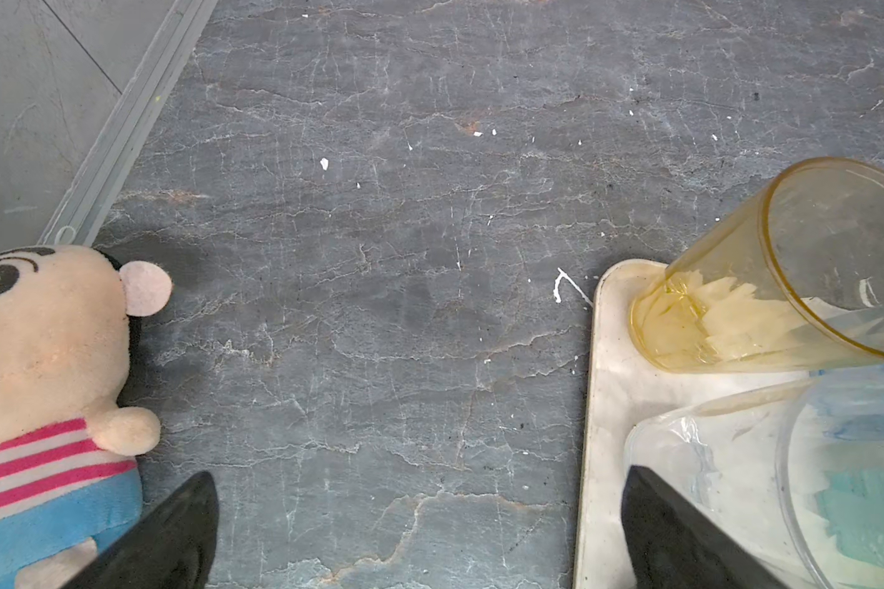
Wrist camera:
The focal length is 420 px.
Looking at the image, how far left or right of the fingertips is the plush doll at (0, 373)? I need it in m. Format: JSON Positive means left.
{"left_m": 0.200}
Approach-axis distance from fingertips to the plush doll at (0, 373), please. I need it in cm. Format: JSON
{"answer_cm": 9.3}
